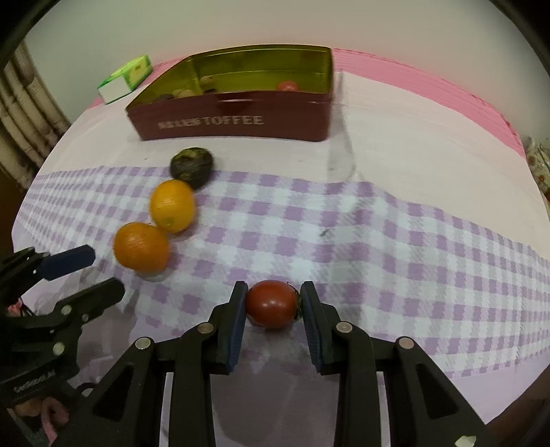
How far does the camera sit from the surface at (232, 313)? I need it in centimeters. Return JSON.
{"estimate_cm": 9.0}
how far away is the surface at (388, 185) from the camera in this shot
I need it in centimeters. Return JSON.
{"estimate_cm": 15.8}
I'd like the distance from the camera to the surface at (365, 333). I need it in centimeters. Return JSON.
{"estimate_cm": 7.2}
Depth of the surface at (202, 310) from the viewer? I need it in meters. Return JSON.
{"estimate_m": 0.129}
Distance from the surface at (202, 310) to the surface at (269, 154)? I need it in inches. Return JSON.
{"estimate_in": 5.4}
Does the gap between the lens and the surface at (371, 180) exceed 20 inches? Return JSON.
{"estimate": false}
